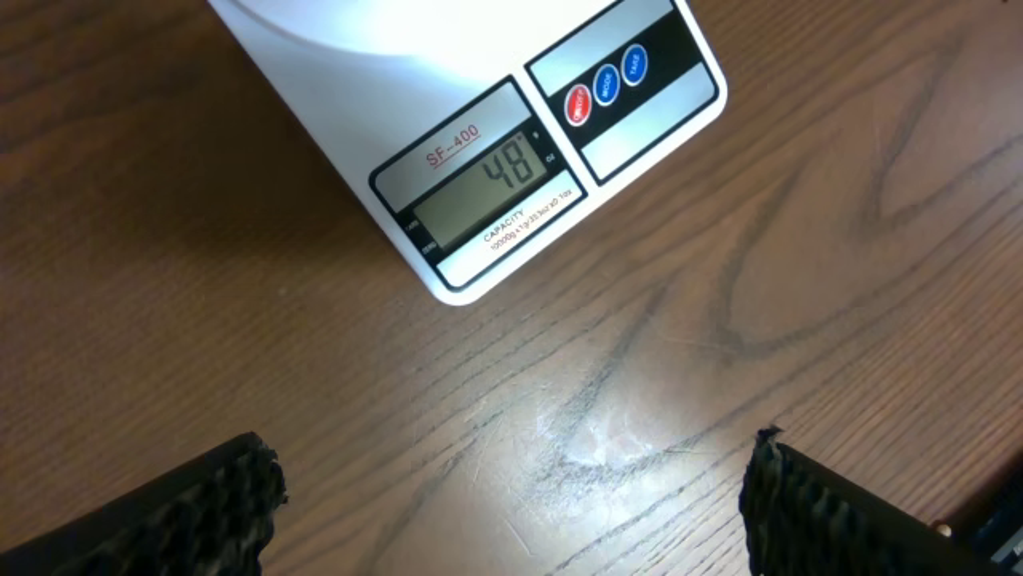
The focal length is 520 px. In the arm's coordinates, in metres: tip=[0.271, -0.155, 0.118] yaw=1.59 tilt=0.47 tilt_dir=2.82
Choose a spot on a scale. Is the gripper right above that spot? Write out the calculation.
Scale: pixel (488, 109)
Going straight down, the gripper lands at: (461, 364)
Gap right in the image ≈ 0.007 m
Gap up in the image ≈ 0.101 m
Image right, in the arm's axes = (cos(yaw), sin(yaw)) = (cos(1.59), sin(1.59)) = (-0.019, 1.000)
Image up, in the arm's axes = (-sin(yaw), cos(yaw)) = (-1.000, -0.019)
Move = gap right · image right + gap up · image up = 0.007 · (-0.019, 1.000) + 0.101 · (-1.000, -0.019) = (-0.101, 0.005) m
Goal = tip + move = (0.271, -0.155) + (-0.101, 0.005) = (0.170, -0.150) m
Length of the move = √((-0.101)² + 0.005²) = 0.101 m
Lined up (within 0.02 m)? 0.101 ≥ 0.02, so no
